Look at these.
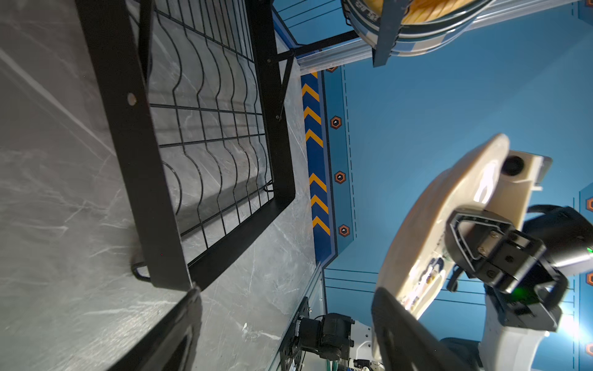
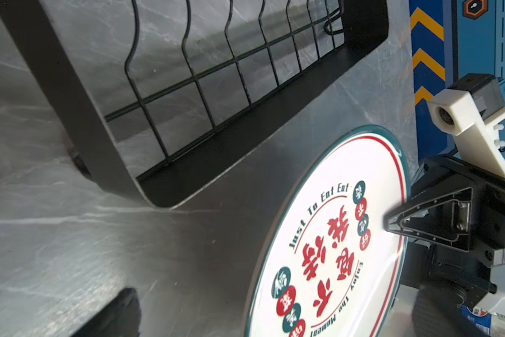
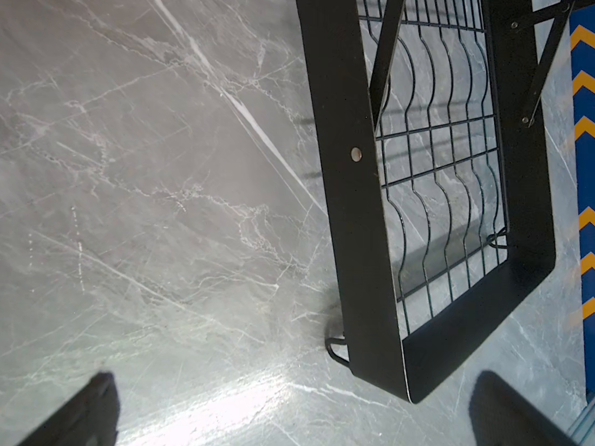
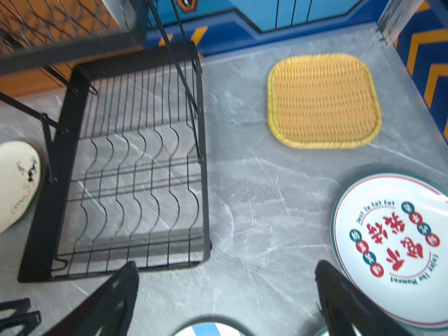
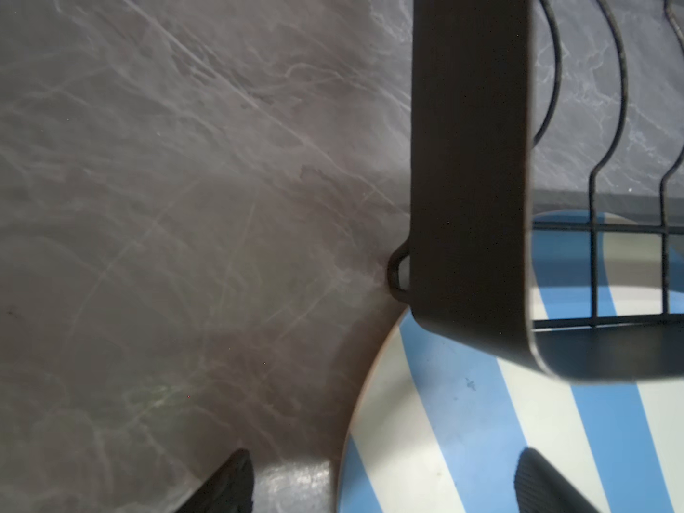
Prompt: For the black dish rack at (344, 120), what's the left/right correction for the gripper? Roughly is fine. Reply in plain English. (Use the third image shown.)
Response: The lateral move that lines the hand up with the black dish rack at (344, 120) is 3 centimetres right.

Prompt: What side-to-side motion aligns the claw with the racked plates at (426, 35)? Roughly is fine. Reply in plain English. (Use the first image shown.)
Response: I need to move sideways to line up with the racked plates at (426, 35), and the move is 15 centimetres right.

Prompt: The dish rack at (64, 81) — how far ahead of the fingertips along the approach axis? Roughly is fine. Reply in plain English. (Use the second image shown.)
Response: The dish rack at (64, 81) lies ahead of the gripper tips, along the gripper axis, by 3 centimetres.

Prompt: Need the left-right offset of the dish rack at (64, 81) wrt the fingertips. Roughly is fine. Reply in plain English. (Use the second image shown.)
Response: Measured left/right from the fingertips, the dish rack at (64, 81) sits 7 centimetres left.

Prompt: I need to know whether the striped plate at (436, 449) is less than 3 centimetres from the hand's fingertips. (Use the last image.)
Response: No

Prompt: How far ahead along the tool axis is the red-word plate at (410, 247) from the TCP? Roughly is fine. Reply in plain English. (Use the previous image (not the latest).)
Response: The approach-axis offset between the TCP and the red-word plate at (410, 247) is 15 centimetres.

